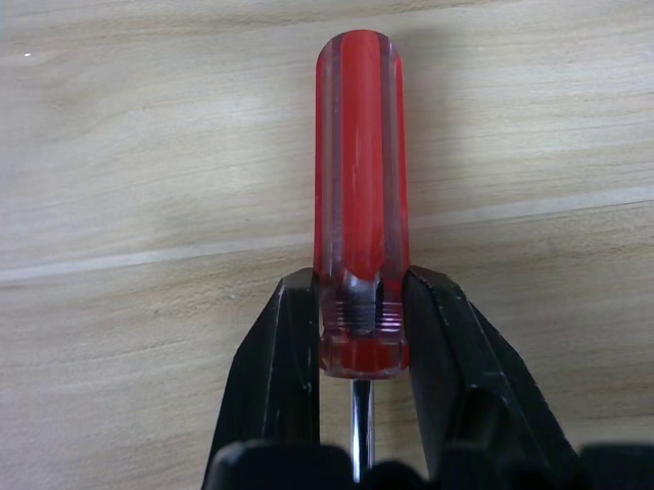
the spot at (154,216) camera depth: 12 centimetres
point-to-point distance the spot at (113,452)–the spot at (553,286): 13 centimetres
spatial distance the spot at (498,284) to the spot at (158,378): 10 centimetres
the spot at (553,286) camera depth: 11 centimetres
range the spot at (564,82) to the spot at (154,216): 13 centimetres
camera-to-spot at (158,378) distance: 11 centimetres
depth of the spot at (498,284): 11 centimetres
the spot at (564,82) distance to camera: 12 centimetres
